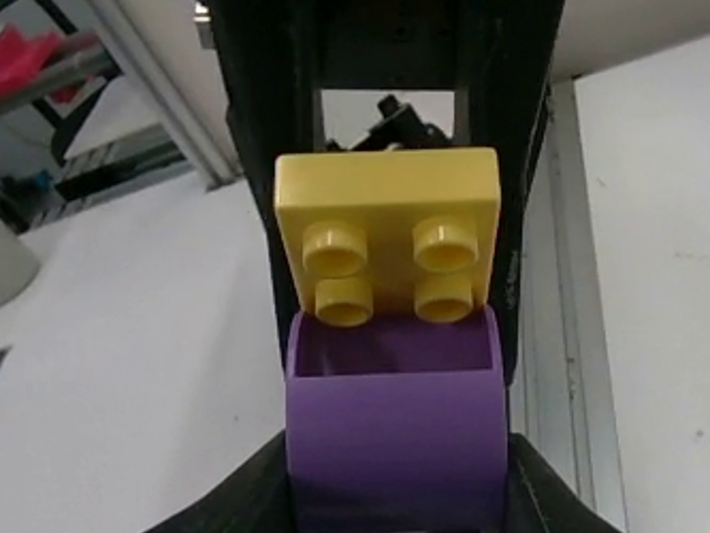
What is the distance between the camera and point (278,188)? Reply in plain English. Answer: Maybe 120 millimeters.
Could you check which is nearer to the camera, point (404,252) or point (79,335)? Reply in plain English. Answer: The nearer one is point (404,252).
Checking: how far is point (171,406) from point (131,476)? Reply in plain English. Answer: Approximately 64 millimeters.
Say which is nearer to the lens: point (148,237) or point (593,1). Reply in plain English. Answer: Point (593,1), by the look of it.
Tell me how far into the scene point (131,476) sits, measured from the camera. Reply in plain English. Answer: Roughly 625 millimeters.
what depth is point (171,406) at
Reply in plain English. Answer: Approximately 664 millimeters.
